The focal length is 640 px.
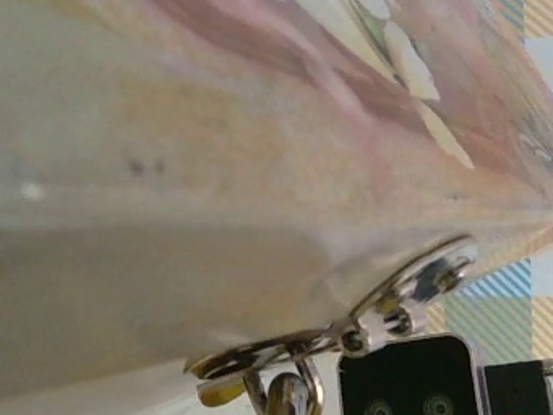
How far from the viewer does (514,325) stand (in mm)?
642

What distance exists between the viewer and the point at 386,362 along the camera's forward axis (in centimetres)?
18.6

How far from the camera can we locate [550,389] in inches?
6.82

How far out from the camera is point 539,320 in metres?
0.63

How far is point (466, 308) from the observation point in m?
0.66

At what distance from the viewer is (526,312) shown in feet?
2.10

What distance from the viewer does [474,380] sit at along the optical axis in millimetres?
175

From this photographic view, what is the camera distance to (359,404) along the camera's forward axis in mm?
185

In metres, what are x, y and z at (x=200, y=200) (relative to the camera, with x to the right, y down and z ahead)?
(-0.006, -0.001, 0.055)

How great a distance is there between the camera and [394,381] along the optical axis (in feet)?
0.60
